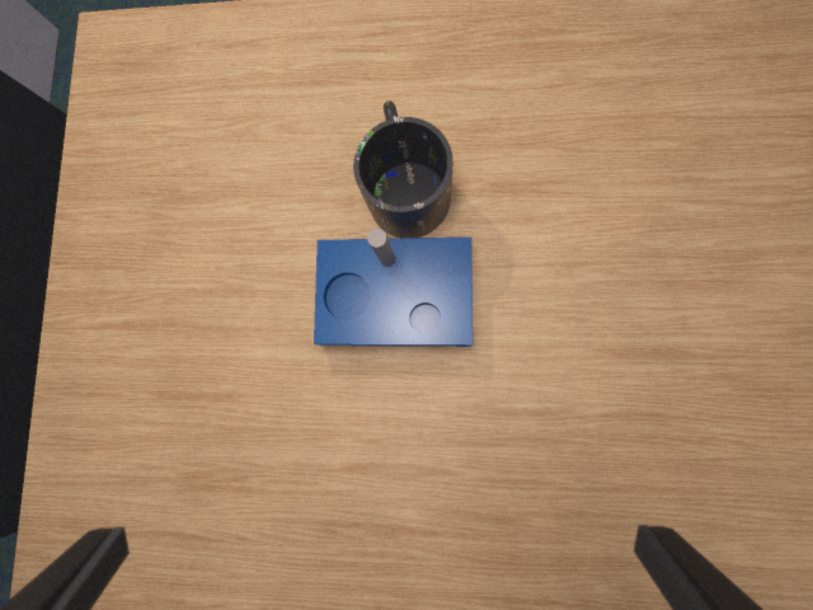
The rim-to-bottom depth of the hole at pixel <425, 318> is 1.2 centimeters.
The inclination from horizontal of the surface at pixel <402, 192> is 0°.
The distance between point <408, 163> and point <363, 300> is 12.8 centimeters.
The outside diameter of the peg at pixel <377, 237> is 1.3 centimeters.
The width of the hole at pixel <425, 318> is 2.5 centimeters.
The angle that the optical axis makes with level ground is 81°.
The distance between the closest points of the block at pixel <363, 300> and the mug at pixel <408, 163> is 0.6 centimeters.
